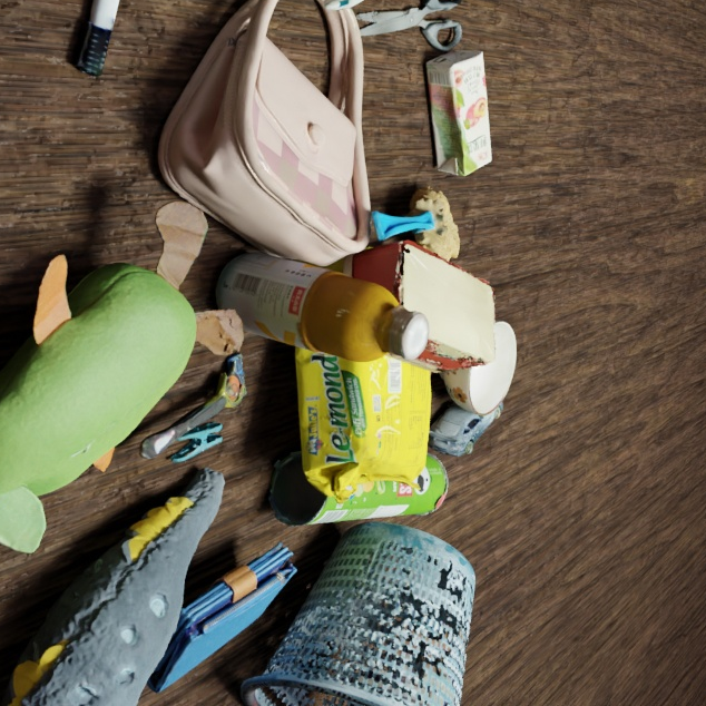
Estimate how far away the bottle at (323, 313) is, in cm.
82.6
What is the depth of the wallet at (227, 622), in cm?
89.7
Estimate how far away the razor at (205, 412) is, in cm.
84.0
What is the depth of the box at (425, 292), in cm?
92.3
